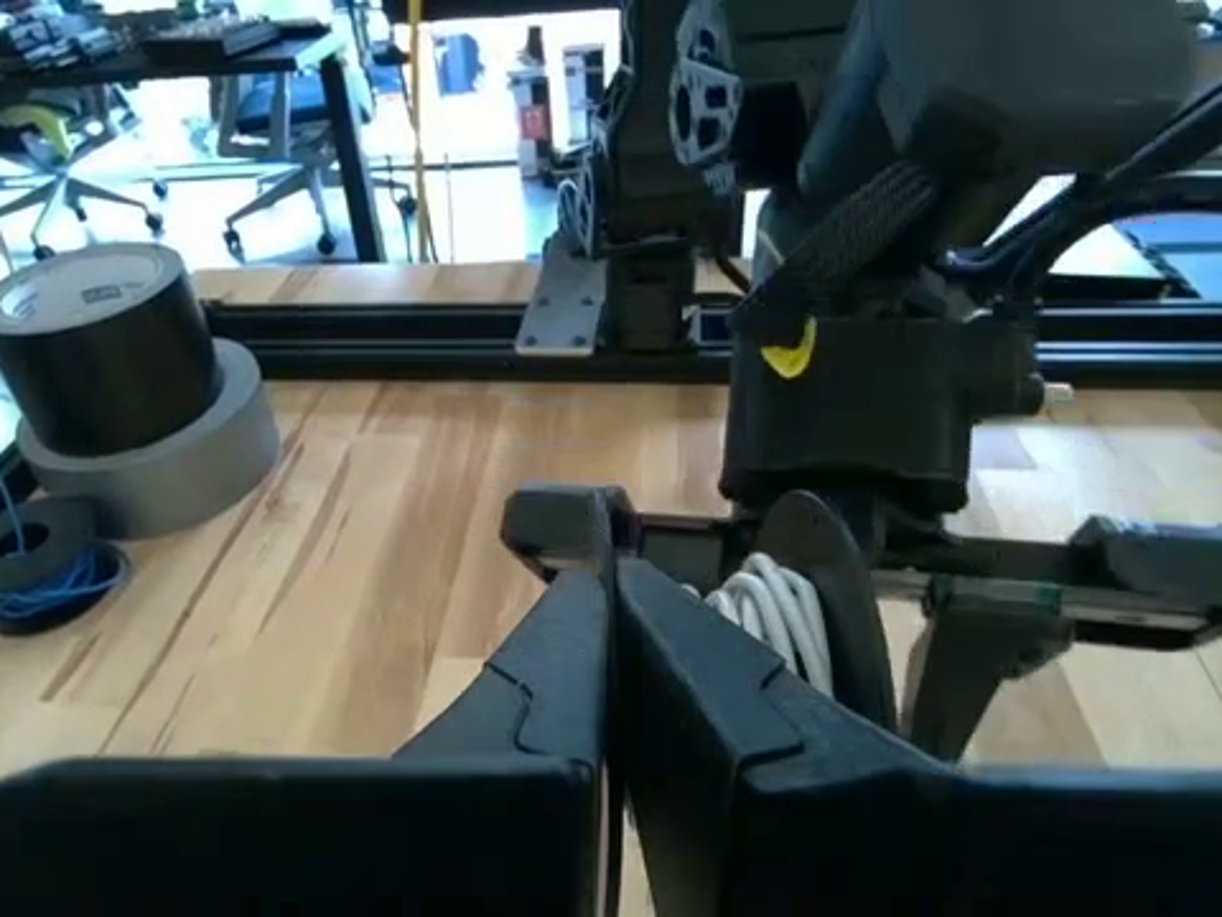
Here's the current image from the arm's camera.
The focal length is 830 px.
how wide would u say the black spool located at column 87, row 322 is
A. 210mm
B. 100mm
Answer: B. 100mm
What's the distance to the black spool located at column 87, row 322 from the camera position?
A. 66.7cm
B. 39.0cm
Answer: B. 39.0cm
